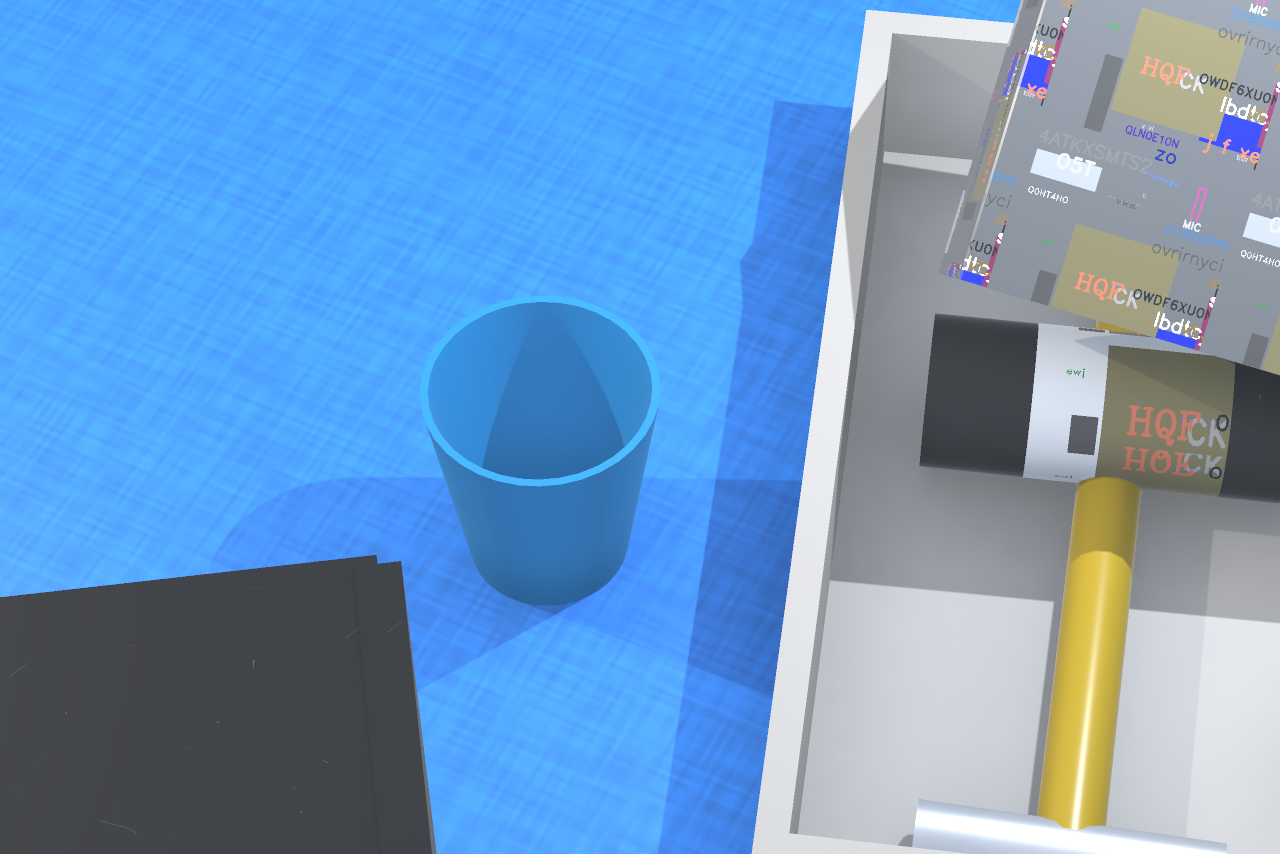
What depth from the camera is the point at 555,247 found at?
4.593 ft

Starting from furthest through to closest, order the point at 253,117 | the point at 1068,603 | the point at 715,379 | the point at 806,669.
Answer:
the point at 253,117 → the point at 715,379 → the point at 1068,603 → the point at 806,669

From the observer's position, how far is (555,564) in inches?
49.68

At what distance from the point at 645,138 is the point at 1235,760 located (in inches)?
14.99

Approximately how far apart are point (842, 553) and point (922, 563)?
31 mm

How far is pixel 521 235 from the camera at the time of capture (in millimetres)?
1404

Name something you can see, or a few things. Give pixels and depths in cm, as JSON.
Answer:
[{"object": "cup", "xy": [543, 423], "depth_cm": 130.3}]

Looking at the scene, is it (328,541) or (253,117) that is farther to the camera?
(253,117)

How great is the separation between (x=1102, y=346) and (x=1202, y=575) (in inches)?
3.80

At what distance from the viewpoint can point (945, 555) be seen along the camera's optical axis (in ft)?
4.264

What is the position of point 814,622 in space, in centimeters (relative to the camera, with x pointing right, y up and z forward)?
(6.2, -6.9, 119.6)

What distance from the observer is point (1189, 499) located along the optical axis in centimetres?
131.4

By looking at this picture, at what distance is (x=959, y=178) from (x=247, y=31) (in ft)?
1.049

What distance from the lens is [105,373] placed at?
136.3 centimetres

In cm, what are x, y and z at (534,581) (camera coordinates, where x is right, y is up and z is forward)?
(-4.0, -5.8, 127.4)

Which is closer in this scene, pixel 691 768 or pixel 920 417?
pixel 691 768

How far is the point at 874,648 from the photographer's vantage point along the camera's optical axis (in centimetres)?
127.4

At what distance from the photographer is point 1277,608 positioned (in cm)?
128.3
